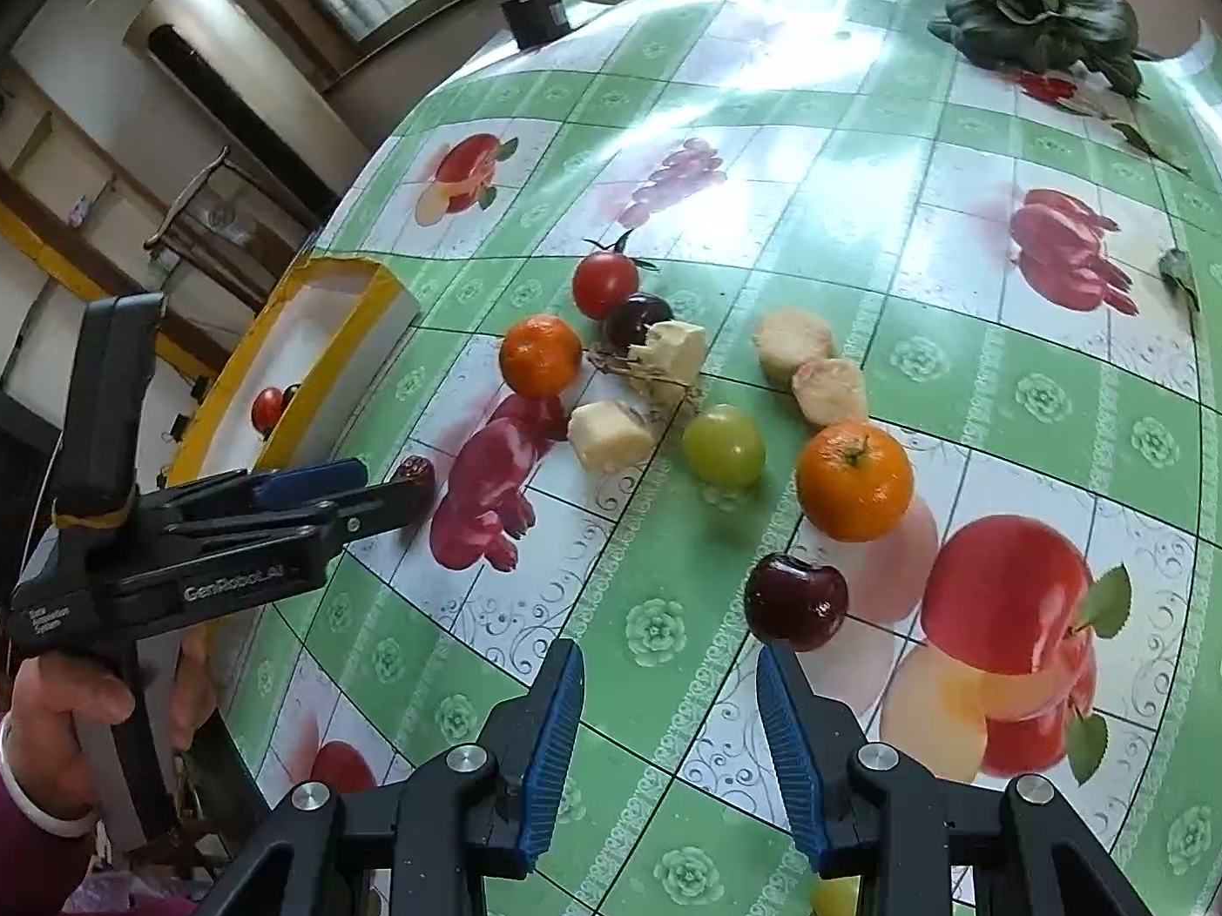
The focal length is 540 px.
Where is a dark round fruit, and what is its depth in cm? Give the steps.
Position in the image: (624, 327)
Opposite edges: (607, 342), (661, 298)
Apparent span = √((661 − 607)² + (342 − 298)²) = 70 px
Actual span ≈ 2.8 cm
Distance = focal length × actual span ÷ apparent span = 540 × 2.8 ÷ 70 = 21.6 cm
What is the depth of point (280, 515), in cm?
15.0
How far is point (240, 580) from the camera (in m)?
0.123
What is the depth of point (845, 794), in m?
0.071
